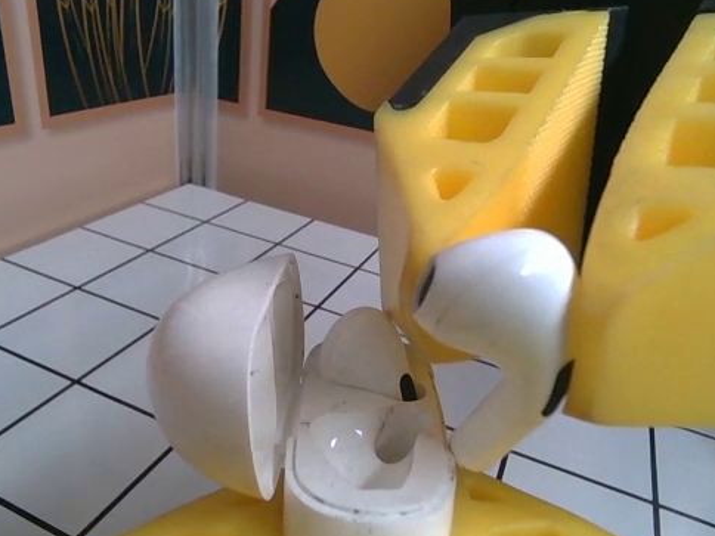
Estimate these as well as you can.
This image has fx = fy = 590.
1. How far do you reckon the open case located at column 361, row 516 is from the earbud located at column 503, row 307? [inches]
1.0 in
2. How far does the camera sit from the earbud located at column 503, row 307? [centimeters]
5.5 cm
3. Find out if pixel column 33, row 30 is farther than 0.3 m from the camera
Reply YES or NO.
YES
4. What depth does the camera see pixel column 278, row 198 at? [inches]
33.0 in
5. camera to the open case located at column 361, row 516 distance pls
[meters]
0.060 m
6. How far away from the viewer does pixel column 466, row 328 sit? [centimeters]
5.7 cm
